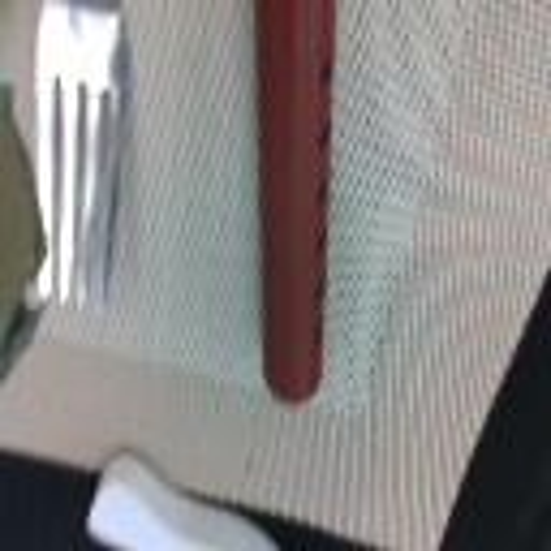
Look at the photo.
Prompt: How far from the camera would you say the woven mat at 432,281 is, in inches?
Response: about 6.8 inches

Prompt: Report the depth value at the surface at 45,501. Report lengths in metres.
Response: about 0.200 metres

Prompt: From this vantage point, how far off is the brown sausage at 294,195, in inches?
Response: about 5.8 inches

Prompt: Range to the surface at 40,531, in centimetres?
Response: about 20.5 centimetres

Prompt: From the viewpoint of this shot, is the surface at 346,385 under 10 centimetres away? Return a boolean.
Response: false

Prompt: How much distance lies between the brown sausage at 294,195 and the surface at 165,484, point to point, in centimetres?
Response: about 10.2 centimetres

